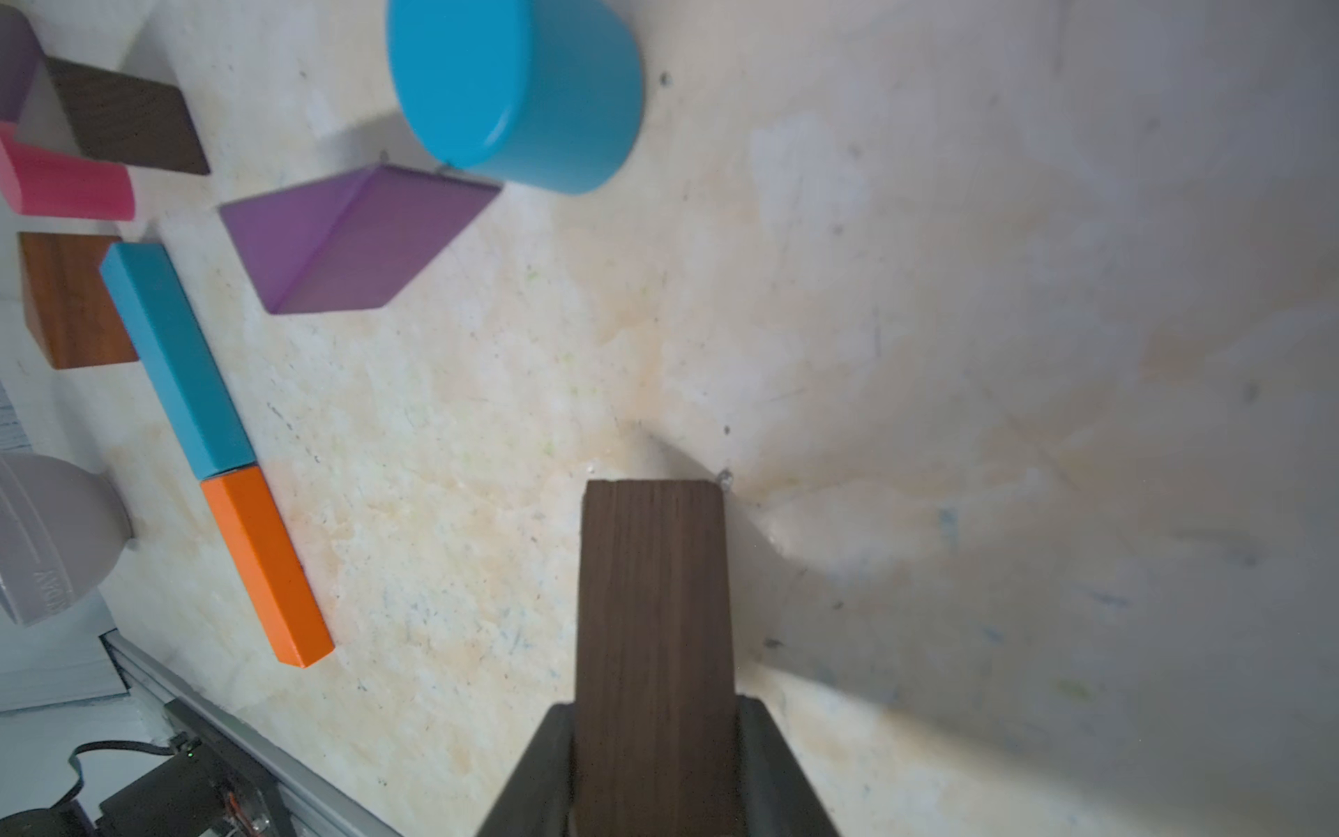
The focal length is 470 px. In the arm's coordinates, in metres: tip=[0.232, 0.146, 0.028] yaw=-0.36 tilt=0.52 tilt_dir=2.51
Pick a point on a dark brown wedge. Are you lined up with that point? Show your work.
Dark brown wedge: at (651, 593)
Spot straight below the gripper: (663, 712)
Gap right in the picture ≈ -0.003 m
Gap up in the picture ≈ 0.027 m
Picture right, in the arm's axes = (cos(yaw), sin(yaw)) = (cos(-0.36), sin(-0.36)) = (0.936, -0.352)
Picture up, in the arm's axes = (-sin(yaw), cos(yaw)) = (0.352, 0.936)
Move = gap right × picture right + gap up × picture up = -0.003 × (0.936, -0.352) + 0.027 × (0.352, 0.936) = (0.007, 0.026) m
Target = tip + move = (0.232, 0.146) + (0.007, 0.026) = (0.239, 0.172) m
Distance to move = √(0.007² + 0.026²) = 0.027 m
Lined up (within 0.02 m)? 0.027 ≥ 0.02, so no
